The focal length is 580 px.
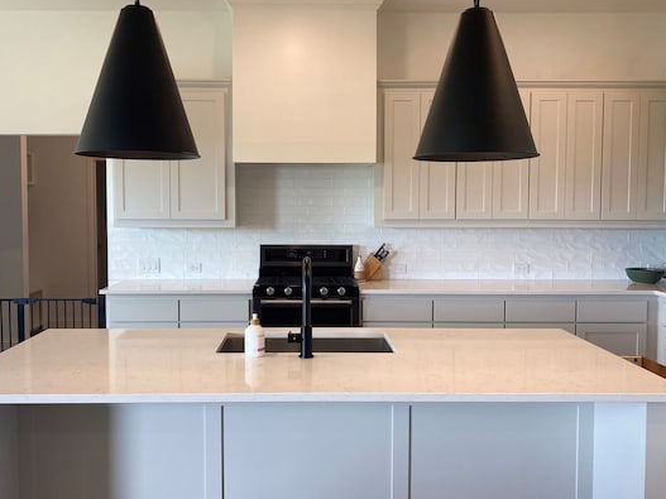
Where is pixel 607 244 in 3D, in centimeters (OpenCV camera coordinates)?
(215, -4, 461)

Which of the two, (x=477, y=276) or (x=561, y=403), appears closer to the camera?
(x=561, y=403)

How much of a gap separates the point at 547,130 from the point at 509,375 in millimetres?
2750

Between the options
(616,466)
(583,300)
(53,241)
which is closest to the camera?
(616,466)

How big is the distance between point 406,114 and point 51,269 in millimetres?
4458

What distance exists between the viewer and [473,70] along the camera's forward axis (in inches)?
79.5

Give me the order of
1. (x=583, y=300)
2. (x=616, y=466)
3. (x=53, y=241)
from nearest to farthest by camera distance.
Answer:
(x=616, y=466)
(x=583, y=300)
(x=53, y=241)

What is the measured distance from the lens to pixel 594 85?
13.7 feet

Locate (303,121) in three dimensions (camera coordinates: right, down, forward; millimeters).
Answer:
(-204, -889, 3989)

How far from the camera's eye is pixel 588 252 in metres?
4.62

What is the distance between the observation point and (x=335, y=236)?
4533mm

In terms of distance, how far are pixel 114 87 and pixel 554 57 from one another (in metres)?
3.61

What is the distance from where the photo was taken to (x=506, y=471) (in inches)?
81.4

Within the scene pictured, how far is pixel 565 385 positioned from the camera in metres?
1.86

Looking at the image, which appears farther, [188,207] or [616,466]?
[188,207]

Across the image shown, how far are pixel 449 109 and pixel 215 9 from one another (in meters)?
2.88

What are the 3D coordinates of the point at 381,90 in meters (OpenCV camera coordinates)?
(0.34, -1.14, 4.13)

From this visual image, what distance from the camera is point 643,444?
1889 mm

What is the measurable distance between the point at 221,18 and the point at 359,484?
358 cm

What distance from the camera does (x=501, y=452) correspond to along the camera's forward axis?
2064 millimetres

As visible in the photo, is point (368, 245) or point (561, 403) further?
point (368, 245)

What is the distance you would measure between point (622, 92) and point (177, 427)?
150 inches

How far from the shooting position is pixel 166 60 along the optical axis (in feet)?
6.80
